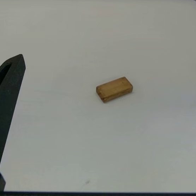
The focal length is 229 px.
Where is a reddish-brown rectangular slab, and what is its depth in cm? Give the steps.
Position in the image: (113, 88)
Edge pixels: (98, 95), (130, 82)
Span in the image = sqrt((130 - 98)^2 + (95 - 82)^2) = 35 px
True span ≈ 6.2 cm
Distance = focal length * true span / span in the image = 229 * 6.2 / 35 = 40.6 cm
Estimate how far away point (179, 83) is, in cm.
43.6
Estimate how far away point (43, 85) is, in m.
0.433
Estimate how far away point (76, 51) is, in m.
0.514
